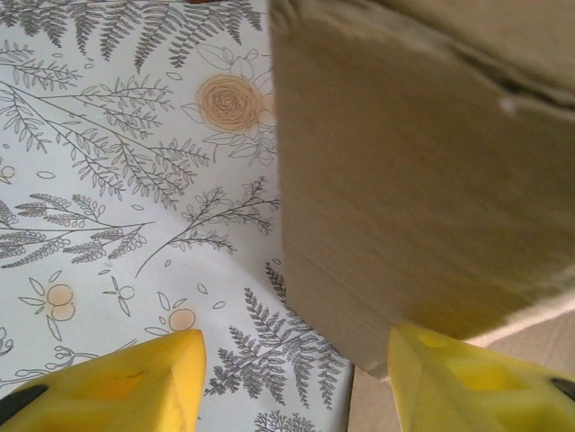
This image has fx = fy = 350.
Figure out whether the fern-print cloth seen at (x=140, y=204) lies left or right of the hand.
left
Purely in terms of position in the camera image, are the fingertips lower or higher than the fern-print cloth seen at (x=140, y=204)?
lower
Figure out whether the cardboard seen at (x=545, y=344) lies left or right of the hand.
right
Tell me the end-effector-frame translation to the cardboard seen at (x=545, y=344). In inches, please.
right by 6.5 inches, down by 4.1 inches, forward by 3.9 inches
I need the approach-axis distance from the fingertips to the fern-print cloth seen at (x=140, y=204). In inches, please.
3.9 inches
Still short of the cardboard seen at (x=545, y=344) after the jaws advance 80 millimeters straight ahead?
yes
